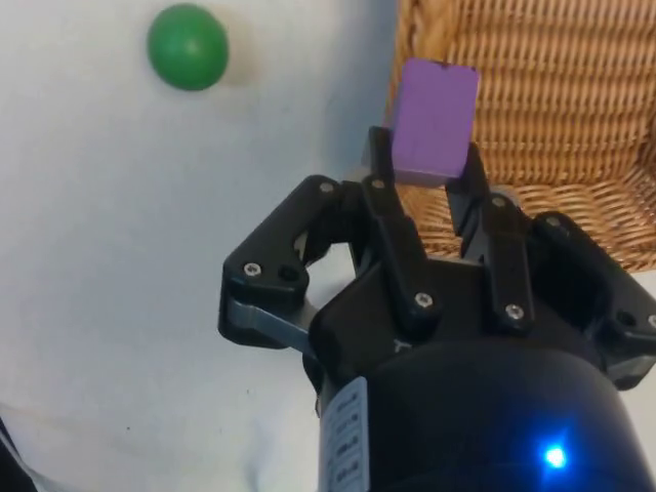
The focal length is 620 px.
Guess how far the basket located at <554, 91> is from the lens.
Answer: around 35.8 cm
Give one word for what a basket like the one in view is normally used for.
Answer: Storage
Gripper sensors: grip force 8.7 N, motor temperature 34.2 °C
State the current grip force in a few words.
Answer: Grip force is 8.7 N
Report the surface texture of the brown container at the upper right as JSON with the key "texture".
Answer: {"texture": "woven"}
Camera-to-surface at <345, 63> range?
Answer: around 36.6 cm
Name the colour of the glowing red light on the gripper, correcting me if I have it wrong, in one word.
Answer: Blue
